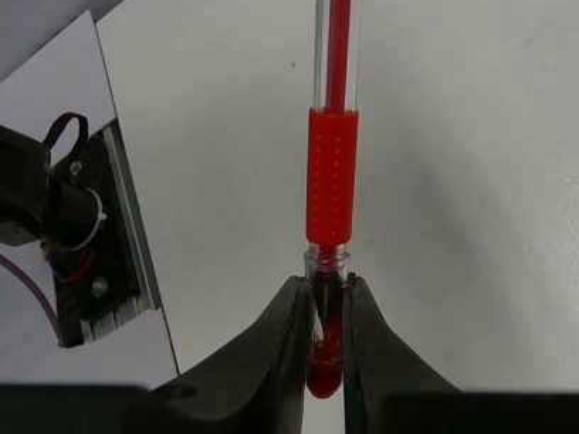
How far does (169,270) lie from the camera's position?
0.533 metres

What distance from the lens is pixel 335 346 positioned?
5.24 inches

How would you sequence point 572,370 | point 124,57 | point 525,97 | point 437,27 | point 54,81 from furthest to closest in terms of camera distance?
point 54,81, point 124,57, point 437,27, point 525,97, point 572,370

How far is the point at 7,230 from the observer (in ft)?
1.619

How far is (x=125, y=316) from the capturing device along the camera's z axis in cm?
53.8

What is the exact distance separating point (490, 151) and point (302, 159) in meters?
0.164

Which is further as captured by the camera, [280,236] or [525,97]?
[280,236]

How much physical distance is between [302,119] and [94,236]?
0.238m

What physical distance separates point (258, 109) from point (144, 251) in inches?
6.97

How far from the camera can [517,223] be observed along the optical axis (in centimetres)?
37.6

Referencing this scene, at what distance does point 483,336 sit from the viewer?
36.5 cm

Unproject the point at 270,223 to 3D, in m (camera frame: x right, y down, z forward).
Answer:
(-0.016, 0.006, 0.488)

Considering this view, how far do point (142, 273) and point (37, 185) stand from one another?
12.0 cm

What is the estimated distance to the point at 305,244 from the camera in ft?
1.519

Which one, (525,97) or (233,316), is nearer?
(525,97)

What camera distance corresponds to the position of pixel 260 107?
1.765ft

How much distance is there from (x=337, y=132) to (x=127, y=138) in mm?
543

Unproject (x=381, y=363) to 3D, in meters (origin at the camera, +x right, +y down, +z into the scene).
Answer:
(0.014, 0.023, 0.086)

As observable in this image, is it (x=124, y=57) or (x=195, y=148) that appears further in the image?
(x=124, y=57)

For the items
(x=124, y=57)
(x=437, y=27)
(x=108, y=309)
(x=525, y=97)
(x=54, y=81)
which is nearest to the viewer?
(x=525, y=97)

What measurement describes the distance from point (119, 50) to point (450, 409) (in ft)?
2.340

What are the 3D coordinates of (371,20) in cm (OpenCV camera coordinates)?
(7.4, -17.8, 50.0)

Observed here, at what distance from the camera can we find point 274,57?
21.60 inches
